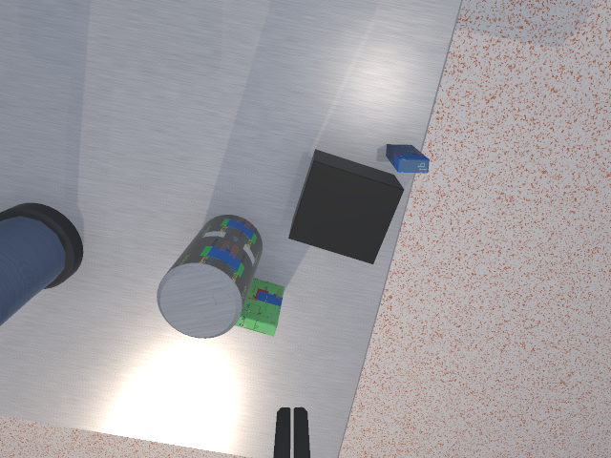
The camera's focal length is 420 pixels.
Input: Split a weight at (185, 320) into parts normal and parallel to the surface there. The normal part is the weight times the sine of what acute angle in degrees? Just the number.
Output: 90
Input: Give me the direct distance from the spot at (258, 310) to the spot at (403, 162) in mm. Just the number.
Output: 187
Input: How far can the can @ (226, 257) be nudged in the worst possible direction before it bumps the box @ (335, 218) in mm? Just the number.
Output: 37
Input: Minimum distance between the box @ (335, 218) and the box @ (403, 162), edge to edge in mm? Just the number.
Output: 14
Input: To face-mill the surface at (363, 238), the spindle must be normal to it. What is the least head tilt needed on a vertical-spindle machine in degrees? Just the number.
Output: 0
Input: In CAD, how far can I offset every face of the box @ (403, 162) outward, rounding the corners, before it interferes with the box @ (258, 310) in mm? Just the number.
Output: 171
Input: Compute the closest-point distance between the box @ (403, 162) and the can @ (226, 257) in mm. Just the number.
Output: 145
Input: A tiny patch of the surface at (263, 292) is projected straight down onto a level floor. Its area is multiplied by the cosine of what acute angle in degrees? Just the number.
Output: 90
